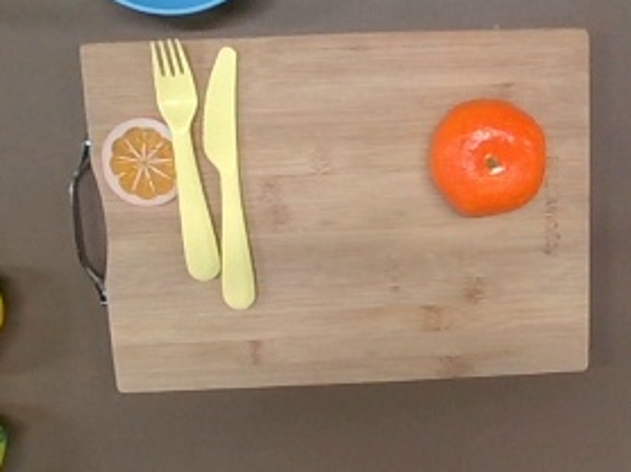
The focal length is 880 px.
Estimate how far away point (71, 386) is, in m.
0.620
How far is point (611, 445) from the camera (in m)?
0.653
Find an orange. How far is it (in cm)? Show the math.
Location: (486, 153)
Edge pixels: (488, 98), (488, 214)
Apparent size = 214 − 98 = 116 px
Real size ≈ 7.3 cm
Distance from the camera = focal length × real size / apparent size = 880 × 7.3 / 116 = 55.4 cm
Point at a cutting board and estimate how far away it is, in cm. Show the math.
Location: (384, 284)
Edge pixels: (104, 217), (587, 201)
Apparent size = √((587 − 104)² + (217 − 201)²) = 483 px
Real size ≈ 32.6 cm
Distance from the camera = focal length × real size / apparent size = 880 × 32.6 / 483 = 59.4 cm
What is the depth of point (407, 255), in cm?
60.3
